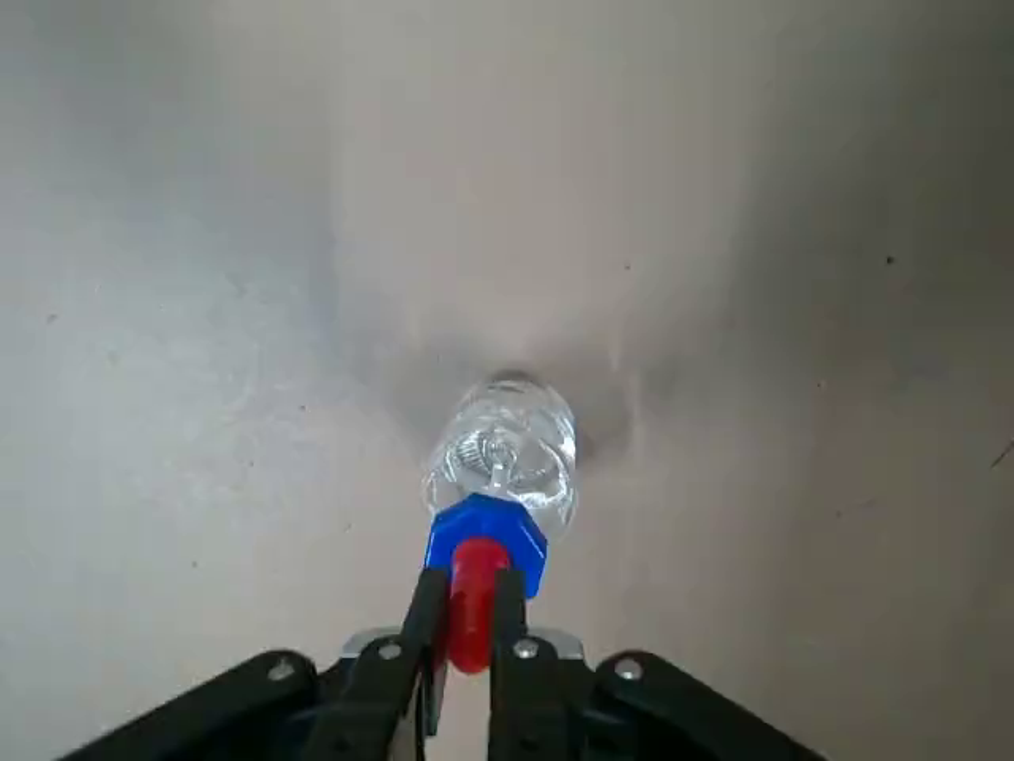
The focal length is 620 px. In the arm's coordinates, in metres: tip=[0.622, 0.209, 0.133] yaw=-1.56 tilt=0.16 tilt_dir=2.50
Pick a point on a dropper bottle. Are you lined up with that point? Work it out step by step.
Dropper bottle: at (499, 462)
Going straight down, the gripper lands at: (475, 598)
Error right in the picture ≈ 0.000 m
Error up in the picture ≈ 0.013 m
Picture right, in the arm's axes = (cos(yaw), sin(yaw)) = (cos(-1.56), sin(-1.56)) = (0.011, -1.000)
Picture up, in the arm's axes = (-sin(yaw), cos(yaw)) = (1.000, 0.011)
Move = error right × picture right + error up × picture up = 0.000 × (0.011, -1.000) + 0.013 × (1.000, 0.011) = (0.013, 0.000) m
New position = tip + move = (0.622, 0.209) + (0.013, 0.000) = (0.635, 0.209) m
Distance to move = √(0.013² + 0.000²) = 0.013 m
Lined up (within 0.02 m)? 0.013 < 0.02, so yes
